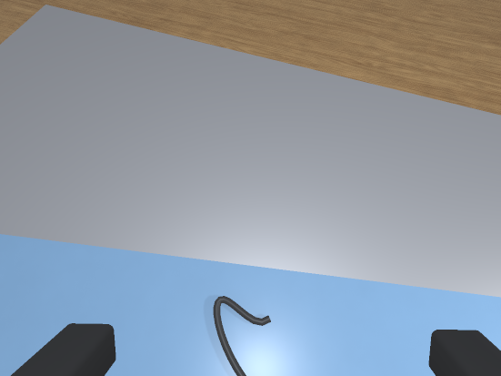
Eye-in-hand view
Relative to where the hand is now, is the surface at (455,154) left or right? Right, I think.
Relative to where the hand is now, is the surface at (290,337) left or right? Right, I think.
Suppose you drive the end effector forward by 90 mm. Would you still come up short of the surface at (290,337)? yes
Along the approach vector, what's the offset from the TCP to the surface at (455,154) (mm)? About 324 mm.
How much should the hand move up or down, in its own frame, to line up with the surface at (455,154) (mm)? A correction of 44 mm up.
